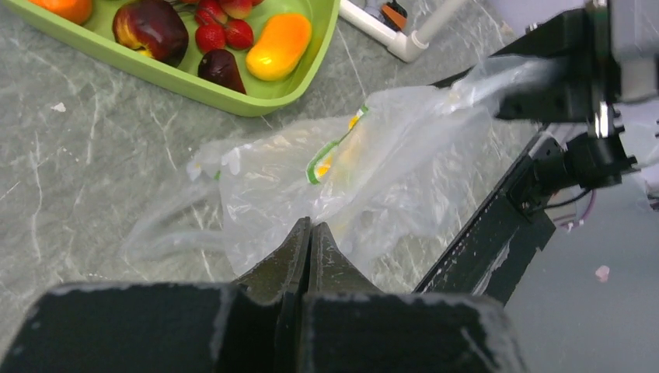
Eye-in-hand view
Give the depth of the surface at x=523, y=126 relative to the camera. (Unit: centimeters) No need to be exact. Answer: Looks like 64 centimeters.
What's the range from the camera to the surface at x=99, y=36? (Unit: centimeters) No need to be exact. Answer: 31 centimeters.
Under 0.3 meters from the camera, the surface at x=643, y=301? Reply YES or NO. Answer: NO.
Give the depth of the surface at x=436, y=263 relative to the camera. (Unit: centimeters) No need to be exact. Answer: 48 centimeters, roughly.
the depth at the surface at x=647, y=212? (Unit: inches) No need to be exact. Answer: It's about 28 inches away.
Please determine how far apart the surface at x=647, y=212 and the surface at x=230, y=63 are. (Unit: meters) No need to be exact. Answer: My estimate is 0.89 meters.
